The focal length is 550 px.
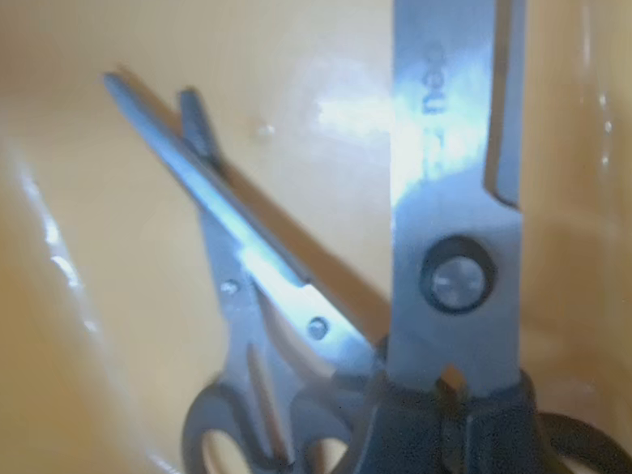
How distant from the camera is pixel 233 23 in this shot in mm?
120

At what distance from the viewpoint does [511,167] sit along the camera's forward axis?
68 millimetres

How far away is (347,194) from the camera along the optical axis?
119 mm

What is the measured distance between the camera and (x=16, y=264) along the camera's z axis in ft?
0.540

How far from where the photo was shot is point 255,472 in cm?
15.1

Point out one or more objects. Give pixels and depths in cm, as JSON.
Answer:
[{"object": "large black-handled scissors", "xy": [454, 58], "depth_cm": 6.7}]

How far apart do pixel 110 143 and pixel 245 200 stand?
40mm

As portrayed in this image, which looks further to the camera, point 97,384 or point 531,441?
point 97,384

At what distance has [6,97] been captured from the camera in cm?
15.2

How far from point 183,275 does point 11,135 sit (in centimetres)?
5.2

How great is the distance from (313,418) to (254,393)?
0.054 ft

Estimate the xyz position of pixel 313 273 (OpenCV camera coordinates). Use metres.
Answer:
(0.001, 0.008, 0.127)

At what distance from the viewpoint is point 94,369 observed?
0.163 meters

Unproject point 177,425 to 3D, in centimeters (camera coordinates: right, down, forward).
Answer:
(-3.4, 4.8, 16.2)

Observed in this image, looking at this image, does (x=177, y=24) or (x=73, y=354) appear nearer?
(x=177, y=24)

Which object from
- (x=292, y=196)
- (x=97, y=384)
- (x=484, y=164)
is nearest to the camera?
(x=484, y=164)

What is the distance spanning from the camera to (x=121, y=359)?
163 mm

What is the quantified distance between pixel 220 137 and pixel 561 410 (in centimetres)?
9.5
